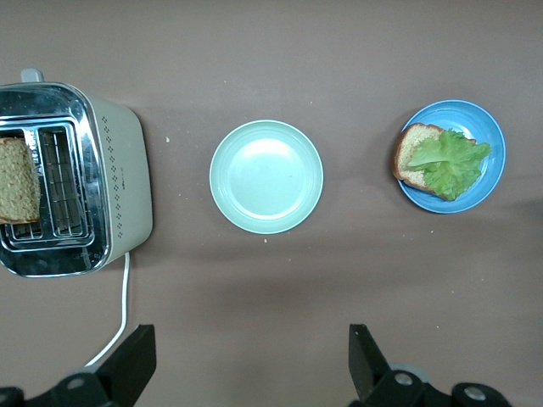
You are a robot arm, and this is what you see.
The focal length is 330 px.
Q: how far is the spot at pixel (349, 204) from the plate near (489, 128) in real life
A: My estimate is 27.7 cm.
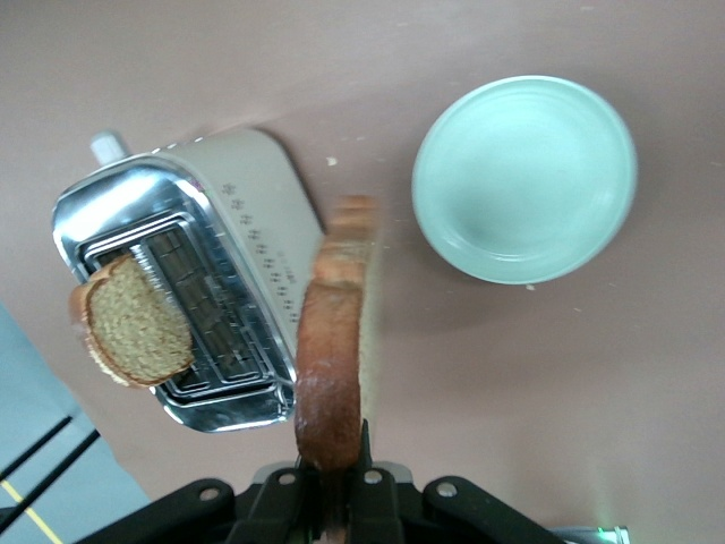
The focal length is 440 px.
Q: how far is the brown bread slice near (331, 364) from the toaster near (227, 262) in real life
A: My estimate is 22.2 cm.
